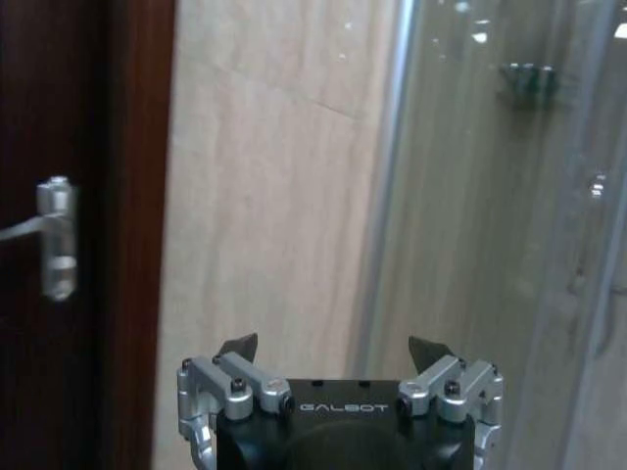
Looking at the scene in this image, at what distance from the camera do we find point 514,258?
58.4 cm

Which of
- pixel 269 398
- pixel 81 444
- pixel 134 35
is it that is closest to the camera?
pixel 269 398

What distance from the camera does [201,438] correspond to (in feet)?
0.469

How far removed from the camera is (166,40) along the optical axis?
0.420m

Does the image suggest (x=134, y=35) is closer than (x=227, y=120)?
Yes

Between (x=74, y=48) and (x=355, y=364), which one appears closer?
(x=74, y=48)

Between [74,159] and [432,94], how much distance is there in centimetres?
67.7

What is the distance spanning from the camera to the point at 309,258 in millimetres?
665

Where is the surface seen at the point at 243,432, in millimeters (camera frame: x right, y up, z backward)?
(-27, -53, -114)

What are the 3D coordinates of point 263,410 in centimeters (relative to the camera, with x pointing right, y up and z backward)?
(-2.2, -5.1, -12.4)

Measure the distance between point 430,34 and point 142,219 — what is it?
65.4cm

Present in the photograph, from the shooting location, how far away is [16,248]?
1.404ft

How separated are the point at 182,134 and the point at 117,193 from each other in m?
0.108

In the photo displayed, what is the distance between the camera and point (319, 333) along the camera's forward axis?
0.724 m

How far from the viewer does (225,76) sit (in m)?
0.498

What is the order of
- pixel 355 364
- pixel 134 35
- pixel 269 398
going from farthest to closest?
pixel 355 364
pixel 134 35
pixel 269 398

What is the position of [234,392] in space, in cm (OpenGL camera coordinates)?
(-3.3, -4.5, -12.4)

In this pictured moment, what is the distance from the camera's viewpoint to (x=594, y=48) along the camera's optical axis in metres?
0.499

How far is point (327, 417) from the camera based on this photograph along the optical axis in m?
0.120

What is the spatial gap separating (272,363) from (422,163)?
0.466m

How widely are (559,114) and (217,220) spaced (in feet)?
1.934

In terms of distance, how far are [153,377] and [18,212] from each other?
0.247 m

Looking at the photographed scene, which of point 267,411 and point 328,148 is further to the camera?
point 328,148
